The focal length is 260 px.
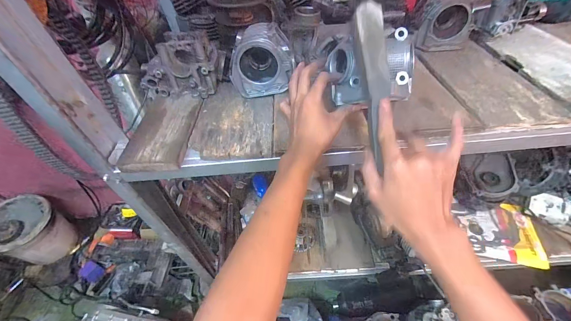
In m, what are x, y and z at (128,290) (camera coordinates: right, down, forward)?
(-0.660, 0.546, 1.101)

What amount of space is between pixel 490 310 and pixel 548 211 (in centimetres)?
92.6

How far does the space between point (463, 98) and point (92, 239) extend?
5.955 ft

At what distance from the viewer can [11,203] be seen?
4.156 feet

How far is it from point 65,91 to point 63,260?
1.545 m

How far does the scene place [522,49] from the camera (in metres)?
0.608

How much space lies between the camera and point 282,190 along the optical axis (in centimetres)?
34.4

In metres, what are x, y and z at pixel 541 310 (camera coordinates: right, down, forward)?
(0.692, 0.404, 0.707)

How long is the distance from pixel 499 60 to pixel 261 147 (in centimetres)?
56.8

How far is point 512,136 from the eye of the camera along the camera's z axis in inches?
17.10

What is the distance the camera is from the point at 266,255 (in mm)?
302

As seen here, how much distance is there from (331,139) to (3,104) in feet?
1.394

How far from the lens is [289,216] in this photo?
331mm

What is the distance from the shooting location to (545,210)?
87.6 cm

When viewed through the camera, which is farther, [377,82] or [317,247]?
[317,247]

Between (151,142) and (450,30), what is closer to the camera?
(151,142)

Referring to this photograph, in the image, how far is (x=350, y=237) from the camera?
895 mm

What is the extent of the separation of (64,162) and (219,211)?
26.42 inches

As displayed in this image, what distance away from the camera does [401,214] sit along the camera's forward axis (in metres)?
0.296

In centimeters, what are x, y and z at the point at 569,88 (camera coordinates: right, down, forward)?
(52.5, -13.3, 48.3)

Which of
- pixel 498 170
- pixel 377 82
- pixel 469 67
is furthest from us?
pixel 498 170

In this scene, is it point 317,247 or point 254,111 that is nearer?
point 254,111

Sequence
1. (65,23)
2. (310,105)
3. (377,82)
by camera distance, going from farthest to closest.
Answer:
(65,23)
(310,105)
(377,82)
